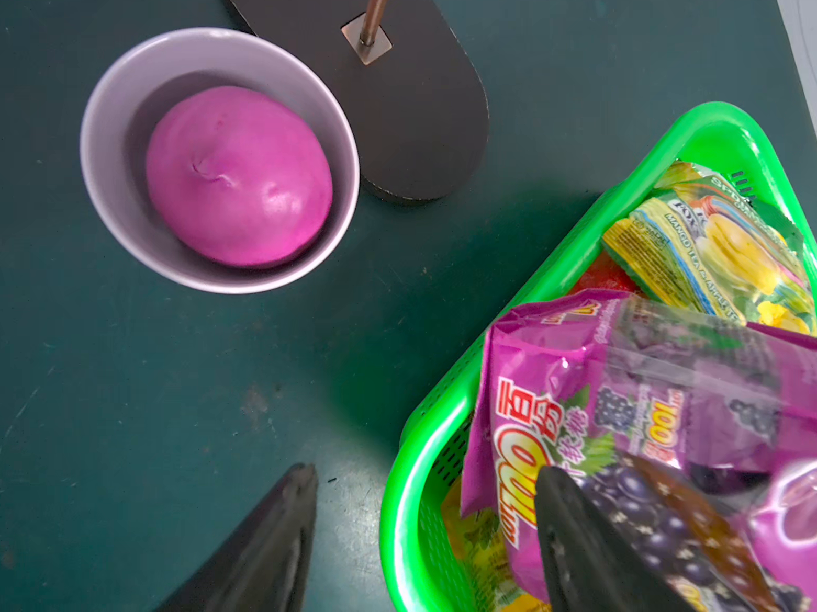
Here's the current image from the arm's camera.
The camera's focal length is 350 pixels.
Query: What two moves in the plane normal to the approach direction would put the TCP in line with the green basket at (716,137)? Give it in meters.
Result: Right: 0.21 m; up: 0.06 m.
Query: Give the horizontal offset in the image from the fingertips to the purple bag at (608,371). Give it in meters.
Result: Right: 0.08 m.
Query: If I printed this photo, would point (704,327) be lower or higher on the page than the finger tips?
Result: Higher.
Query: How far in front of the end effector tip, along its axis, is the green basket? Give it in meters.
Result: 0.21 m.
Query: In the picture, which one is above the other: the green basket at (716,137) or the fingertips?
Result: The green basket at (716,137).
